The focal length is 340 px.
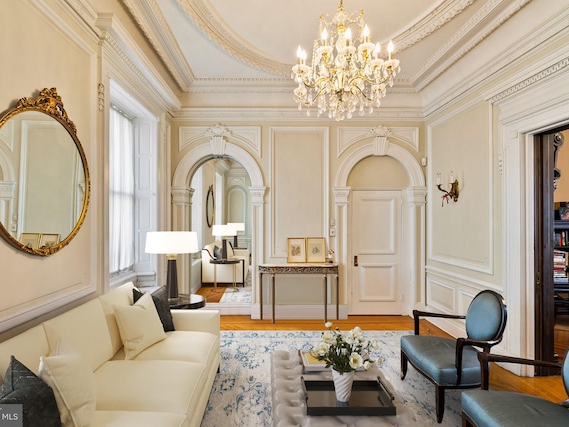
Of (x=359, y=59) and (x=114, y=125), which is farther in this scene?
(x=114, y=125)

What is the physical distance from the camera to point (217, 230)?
7161mm

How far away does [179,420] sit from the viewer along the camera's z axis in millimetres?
1616

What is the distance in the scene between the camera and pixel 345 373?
1.95 metres

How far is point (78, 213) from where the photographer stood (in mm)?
2330

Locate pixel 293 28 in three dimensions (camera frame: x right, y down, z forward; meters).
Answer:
(0.09, -1.92, 3.52)

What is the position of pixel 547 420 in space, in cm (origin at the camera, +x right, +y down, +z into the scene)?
(133, 105, 176)

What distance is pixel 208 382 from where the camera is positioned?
2.45m

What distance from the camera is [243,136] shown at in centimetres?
495

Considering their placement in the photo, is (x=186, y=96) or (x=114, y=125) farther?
(x=186, y=96)

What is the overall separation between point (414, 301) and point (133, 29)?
4826 mm

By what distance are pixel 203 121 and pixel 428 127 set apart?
10.8ft

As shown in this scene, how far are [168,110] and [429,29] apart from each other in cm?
332

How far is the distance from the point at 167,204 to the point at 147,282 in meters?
1.09

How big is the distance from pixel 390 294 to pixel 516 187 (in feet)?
8.15

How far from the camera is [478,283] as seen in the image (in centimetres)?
374

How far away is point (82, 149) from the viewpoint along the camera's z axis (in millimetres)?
2386

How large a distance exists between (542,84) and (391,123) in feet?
7.35

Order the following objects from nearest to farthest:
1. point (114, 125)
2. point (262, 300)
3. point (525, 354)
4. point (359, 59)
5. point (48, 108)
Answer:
point (48, 108), point (359, 59), point (525, 354), point (114, 125), point (262, 300)

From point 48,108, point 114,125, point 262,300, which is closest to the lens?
point 48,108

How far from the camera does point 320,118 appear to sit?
4982mm

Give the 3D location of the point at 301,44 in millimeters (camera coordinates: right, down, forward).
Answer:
(189, -1922, 3853)

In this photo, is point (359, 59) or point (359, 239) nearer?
point (359, 59)
